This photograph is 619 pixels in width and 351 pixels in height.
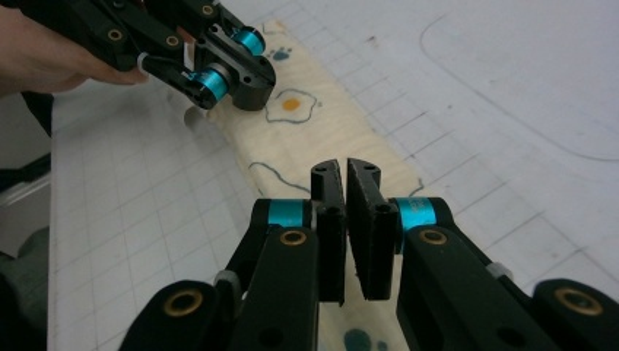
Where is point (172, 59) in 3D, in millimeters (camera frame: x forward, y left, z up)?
(147, 63, 54)

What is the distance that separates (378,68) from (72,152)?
242mm

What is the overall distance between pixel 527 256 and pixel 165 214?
0.19m

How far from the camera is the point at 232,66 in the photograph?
0.15 m

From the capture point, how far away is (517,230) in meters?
0.14

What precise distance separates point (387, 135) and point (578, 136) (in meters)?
0.09

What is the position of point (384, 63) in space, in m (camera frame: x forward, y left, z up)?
(0.211, -0.051, 0.075)

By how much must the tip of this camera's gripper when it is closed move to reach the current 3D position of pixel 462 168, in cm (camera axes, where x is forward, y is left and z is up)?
(4.7, -6.8, 1.2)

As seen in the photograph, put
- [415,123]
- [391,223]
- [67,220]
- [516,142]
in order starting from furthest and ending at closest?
[67,220] > [415,123] > [516,142] > [391,223]

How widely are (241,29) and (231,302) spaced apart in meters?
0.15

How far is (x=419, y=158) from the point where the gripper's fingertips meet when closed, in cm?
7.6

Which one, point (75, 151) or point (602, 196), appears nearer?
point (602, 196)

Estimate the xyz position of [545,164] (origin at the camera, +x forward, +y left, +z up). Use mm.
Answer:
(150, -113, 6)

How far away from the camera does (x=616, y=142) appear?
0.15 metres

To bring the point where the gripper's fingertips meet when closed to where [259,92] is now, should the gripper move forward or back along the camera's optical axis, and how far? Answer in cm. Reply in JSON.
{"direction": "forward", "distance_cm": 4.3}

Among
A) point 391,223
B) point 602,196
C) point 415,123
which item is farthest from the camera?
point 415,123

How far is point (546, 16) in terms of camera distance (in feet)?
0.64

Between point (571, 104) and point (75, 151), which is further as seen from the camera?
point (75, 151)

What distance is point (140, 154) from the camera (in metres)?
0.23

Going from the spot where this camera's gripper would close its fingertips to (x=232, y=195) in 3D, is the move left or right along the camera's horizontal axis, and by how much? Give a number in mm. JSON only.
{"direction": "left", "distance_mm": 53}

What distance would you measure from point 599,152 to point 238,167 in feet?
0.61

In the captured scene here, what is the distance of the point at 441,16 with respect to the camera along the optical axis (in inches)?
8.69

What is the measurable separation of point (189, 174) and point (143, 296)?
0.247 feet

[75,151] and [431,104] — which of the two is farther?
[75,151]

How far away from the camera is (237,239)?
0.559ft

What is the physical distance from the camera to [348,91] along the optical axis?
0.21m

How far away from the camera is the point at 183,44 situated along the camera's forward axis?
0.15 meters
